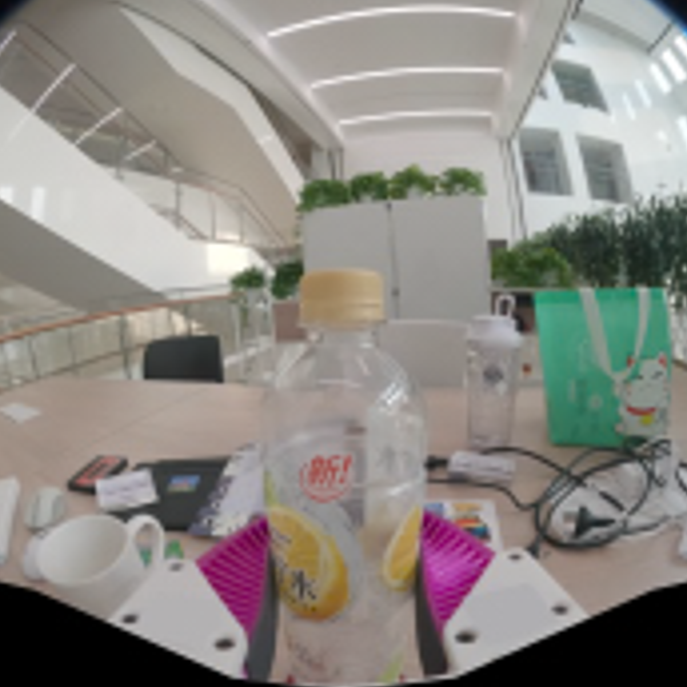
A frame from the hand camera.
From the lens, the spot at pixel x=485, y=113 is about 6.24m away.
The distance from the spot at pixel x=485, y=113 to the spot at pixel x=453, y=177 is 5.72m.
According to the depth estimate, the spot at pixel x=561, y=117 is 4.89m from the camera.
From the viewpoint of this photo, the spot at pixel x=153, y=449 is 0.58m away.
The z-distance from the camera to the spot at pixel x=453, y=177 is 2.74m.
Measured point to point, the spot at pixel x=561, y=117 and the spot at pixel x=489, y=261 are 5.69m apart.
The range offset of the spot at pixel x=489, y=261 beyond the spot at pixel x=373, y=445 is 2.61m.
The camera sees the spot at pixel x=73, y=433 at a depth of 0.66m.
